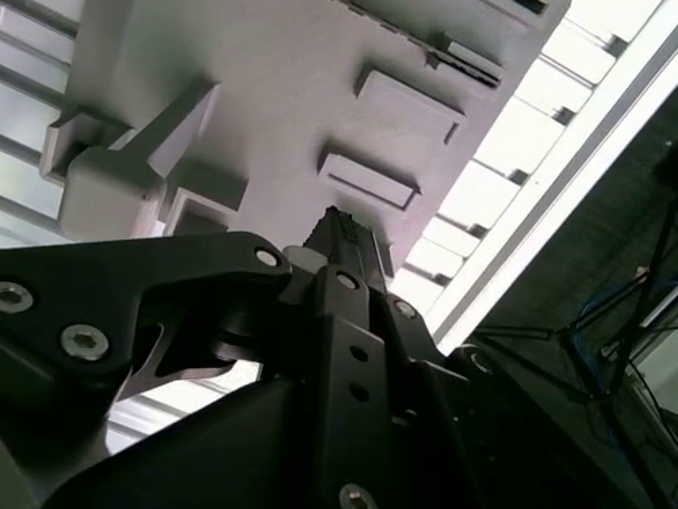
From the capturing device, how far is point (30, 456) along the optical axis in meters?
0.064

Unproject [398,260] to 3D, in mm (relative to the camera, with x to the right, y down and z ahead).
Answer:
(37, 4, 340)

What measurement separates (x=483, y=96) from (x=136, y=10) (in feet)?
0.602

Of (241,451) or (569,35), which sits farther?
(569,35)

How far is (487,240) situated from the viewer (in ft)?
1.118

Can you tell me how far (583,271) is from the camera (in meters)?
1.327

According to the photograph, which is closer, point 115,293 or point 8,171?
point 115,293

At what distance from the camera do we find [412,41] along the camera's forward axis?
0.843ft

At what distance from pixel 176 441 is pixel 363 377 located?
1.31 inches

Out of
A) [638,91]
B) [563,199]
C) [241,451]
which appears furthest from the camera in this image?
[563,199]

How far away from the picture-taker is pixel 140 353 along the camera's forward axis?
0.304 ft

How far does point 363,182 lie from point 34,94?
0.191 metres

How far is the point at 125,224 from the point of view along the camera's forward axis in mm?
170

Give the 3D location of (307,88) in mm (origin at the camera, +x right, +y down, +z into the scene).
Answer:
(-17, -87, 287)

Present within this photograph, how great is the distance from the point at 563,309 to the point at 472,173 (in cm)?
118.1

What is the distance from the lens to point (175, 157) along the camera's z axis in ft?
0.764

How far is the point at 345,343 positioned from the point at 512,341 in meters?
1.351

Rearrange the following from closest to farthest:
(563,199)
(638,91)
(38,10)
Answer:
(38,10) < (638,91) < (563,199)

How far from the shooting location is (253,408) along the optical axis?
0.079 m

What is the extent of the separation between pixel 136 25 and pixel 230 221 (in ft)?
0.384

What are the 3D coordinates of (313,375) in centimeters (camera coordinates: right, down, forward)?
(-0.4, 2.0, 8.7)

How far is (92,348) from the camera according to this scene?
7.1 cm

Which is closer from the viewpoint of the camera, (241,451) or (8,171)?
(241,451)
